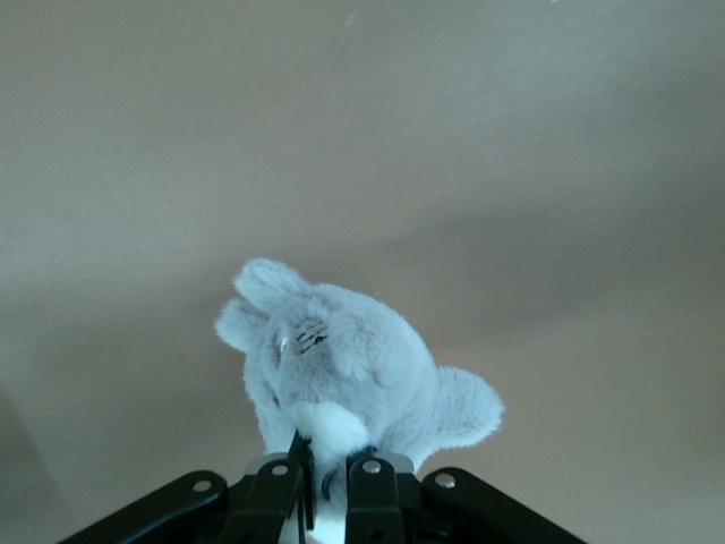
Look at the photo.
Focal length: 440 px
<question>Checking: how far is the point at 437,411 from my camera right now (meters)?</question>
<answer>Around 0.146 m.</answer>
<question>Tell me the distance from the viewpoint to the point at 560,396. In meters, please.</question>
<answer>Around 0.329 m.</answer>
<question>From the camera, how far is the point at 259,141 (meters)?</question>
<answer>Around 0.301 m.</answer>
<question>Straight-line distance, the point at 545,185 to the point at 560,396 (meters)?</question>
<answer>Around 0.158 m.</answer>
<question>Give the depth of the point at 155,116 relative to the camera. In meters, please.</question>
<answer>Around 0.301 m.</answer>
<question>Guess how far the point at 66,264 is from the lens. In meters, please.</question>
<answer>Around 0.326 m.</answer>
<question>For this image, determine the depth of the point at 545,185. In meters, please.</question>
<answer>Around 0.297 m.</answer>
